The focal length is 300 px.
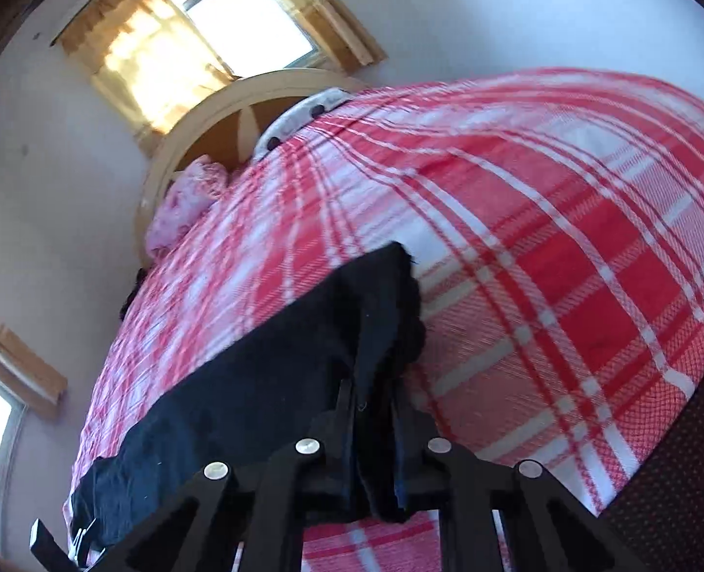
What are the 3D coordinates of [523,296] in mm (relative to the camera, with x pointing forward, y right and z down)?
(124, 80, 4)

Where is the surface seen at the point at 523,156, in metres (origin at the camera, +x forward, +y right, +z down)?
(0.172, 0.119, -0.094)

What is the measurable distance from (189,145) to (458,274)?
1.915 m

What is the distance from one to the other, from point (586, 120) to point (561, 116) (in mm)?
25

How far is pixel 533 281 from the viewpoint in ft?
0.409

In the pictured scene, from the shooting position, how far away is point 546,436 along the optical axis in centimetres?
8.9

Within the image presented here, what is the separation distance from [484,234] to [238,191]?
40.59 inches

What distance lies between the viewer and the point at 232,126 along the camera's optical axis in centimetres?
151.6

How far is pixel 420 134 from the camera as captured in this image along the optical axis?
14.02 inches

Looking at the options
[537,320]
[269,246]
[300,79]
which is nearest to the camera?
[537,320]

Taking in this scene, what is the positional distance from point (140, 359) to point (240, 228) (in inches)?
13.62

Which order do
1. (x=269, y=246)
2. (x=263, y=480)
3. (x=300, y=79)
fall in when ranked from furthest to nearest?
(x=300, y=79) → (x=269, y=246) → (x=263, y=480)

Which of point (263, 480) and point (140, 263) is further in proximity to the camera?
point (140, 263)

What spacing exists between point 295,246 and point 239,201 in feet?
2.186

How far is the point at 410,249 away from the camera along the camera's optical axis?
0.586ft

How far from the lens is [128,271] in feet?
5.970

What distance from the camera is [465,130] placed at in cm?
26.1

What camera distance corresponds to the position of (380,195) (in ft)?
0.778

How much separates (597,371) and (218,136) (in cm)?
194.2

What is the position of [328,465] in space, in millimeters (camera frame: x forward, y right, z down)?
(69, -7, 47)

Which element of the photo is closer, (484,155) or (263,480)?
(263,480)

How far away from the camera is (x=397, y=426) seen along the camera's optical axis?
82 millimetres

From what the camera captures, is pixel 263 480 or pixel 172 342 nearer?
pixel 263 480
